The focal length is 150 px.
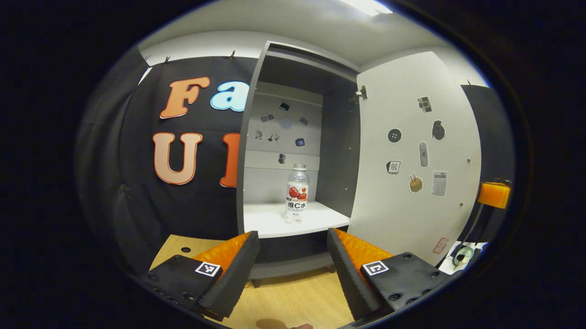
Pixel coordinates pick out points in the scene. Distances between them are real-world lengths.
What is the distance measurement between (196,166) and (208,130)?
220 millimetres

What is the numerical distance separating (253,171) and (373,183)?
44.7cm

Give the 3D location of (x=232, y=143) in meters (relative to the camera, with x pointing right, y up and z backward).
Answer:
(-0.305, 0.136, -0.702)

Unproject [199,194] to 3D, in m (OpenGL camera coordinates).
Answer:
(-0.483, -0.170, -0.650)

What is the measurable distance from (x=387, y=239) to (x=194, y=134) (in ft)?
3.063

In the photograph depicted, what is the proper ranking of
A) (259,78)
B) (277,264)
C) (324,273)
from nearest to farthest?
(277,264) → (324,273) → (259,78)

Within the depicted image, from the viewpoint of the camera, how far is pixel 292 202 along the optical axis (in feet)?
1.367

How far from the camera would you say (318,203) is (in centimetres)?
63.9

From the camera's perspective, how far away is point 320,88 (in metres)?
0.592

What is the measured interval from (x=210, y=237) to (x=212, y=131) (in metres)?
0.689

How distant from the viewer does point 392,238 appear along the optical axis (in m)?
0.263

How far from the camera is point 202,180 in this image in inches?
25.71

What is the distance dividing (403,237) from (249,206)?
521 mm

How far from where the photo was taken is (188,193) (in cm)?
62.8

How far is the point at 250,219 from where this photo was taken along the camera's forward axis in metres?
0.405

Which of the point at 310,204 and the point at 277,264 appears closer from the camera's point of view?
the point at 277,264

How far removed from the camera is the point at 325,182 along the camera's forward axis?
616 millimetres

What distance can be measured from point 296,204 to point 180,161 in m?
0.647

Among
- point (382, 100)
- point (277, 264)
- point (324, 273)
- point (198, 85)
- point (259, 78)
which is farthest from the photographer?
point (198, 85)

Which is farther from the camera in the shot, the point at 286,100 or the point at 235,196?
the point at 235,196

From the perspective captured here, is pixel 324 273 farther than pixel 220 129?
No

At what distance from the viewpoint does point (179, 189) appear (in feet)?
2.003

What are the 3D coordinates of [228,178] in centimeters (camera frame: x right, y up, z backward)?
(-32.3, -7.0, -69.6)
